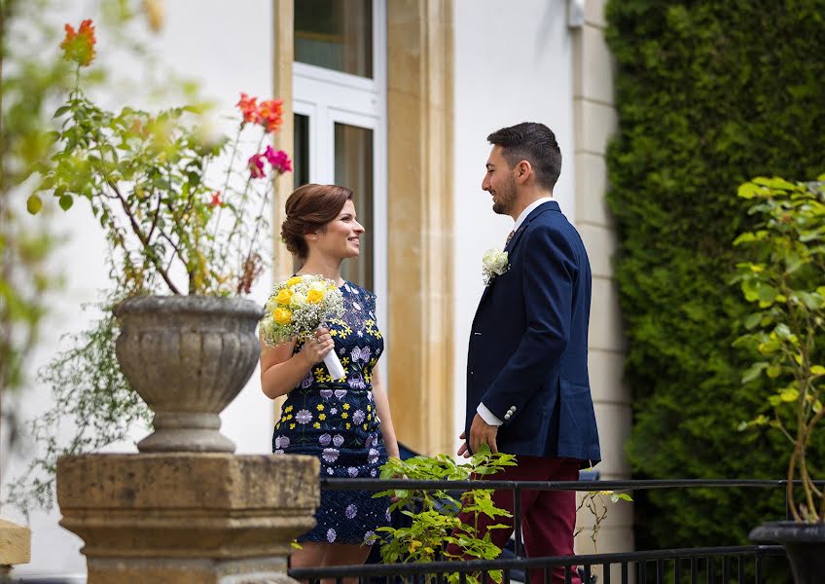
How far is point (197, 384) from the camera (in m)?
5.034
